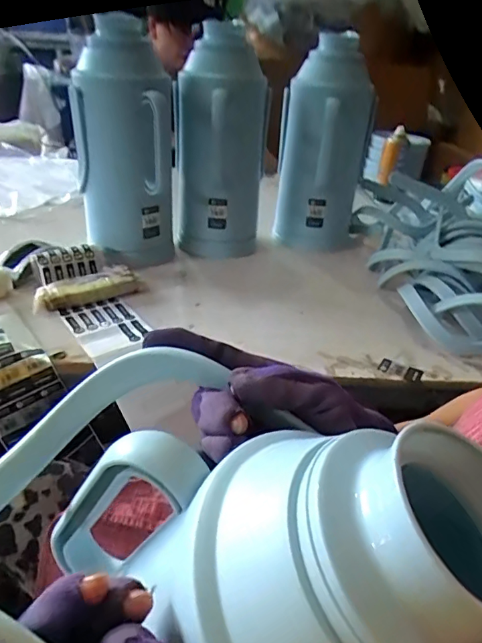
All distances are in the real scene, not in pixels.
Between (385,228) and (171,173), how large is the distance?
1.637 feet

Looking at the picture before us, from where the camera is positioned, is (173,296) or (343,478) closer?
(343,478)

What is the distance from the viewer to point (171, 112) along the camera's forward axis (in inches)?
30.78

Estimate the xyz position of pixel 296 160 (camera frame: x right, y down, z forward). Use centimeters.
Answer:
(10.4, -30.0, 90.3)

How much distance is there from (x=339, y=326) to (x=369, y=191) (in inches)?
24.40

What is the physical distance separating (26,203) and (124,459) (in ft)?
3.22

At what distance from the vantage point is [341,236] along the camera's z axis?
0.98 meters

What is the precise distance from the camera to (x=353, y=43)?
0.84m

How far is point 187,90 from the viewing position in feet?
2.57

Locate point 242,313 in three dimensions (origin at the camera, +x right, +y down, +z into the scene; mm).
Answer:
(3, -12, 746)

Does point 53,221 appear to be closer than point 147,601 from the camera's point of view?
No

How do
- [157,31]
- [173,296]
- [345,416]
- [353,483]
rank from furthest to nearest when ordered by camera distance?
[157,31] > [173,296] > [345,416] > [353,483]

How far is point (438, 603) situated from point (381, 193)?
119.1cm

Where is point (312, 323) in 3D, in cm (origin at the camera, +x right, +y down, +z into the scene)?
(10.8, 0.4, 72.5)

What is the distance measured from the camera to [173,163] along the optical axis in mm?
813

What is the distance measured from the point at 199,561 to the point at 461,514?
0.11 m

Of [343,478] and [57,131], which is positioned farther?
[57,131]

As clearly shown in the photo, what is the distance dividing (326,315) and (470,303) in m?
0.20

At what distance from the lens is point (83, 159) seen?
31.53 inches

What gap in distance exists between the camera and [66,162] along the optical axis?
132.1 cm

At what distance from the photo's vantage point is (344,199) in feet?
3.10

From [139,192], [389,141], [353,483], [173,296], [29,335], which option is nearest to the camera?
[353,483]

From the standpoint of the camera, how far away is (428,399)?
0.63 m
